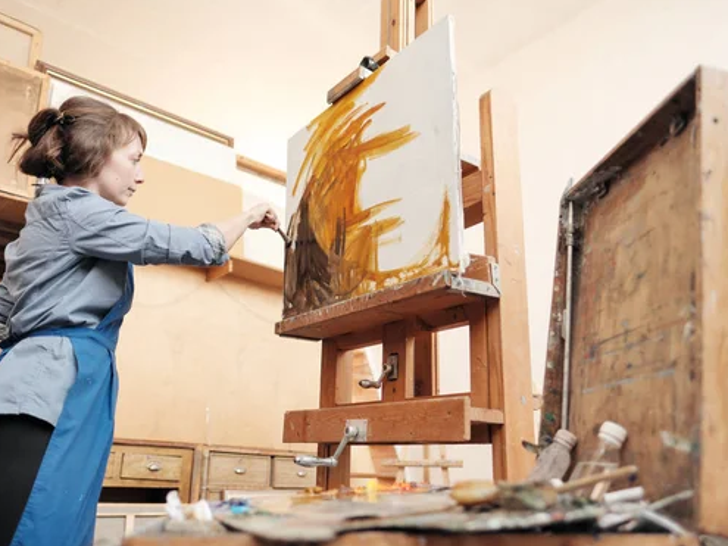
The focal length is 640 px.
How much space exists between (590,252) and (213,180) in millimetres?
2641

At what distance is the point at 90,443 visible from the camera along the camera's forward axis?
3.98 feet

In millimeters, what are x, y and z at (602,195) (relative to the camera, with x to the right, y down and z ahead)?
(387, -127, 1056)

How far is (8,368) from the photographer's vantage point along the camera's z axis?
1183 millimetres

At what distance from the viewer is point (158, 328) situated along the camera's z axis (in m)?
3.17

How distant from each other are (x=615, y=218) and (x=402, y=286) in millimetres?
584

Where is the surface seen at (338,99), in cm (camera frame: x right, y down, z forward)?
(-8, -52, 191)

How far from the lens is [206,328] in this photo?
336 centimetres

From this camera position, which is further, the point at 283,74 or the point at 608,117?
the point at 283,74

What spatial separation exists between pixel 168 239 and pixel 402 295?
1.74 ft

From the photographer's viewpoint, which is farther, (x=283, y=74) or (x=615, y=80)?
(x=283, y=74)

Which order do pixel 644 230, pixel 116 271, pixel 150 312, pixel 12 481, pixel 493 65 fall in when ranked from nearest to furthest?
1. pixel 644 230
2. pixel 12 481
3. pixel 116 271
4. pixel 150 312
5. pixel 493 65

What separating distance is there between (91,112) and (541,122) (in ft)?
11.8

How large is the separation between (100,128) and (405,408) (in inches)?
36.6

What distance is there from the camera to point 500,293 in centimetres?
144

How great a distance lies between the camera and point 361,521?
24.2 inches

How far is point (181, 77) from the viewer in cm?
506

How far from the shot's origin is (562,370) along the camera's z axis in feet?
3.51

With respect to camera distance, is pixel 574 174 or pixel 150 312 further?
pixel 574 174

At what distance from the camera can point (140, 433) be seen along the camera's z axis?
118 inches

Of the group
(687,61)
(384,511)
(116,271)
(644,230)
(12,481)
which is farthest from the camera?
(687,61)

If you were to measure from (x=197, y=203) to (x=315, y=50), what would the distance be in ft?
7.49

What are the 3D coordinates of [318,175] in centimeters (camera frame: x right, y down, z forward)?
(-14, -29, 192)
